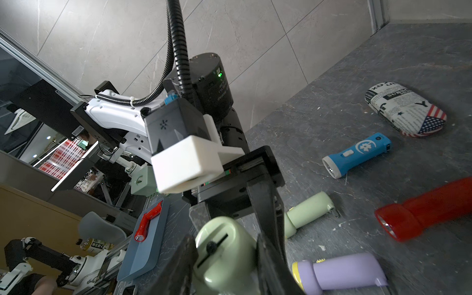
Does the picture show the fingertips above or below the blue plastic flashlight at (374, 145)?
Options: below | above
below

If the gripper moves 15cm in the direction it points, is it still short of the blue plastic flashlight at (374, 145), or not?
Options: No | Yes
Yes

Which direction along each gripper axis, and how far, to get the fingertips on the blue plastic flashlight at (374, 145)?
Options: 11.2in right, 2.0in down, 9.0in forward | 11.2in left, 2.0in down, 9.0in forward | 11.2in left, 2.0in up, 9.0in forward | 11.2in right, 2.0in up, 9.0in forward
11.2in right, 2.0in down, 9.0in forward

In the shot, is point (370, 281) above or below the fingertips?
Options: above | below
below

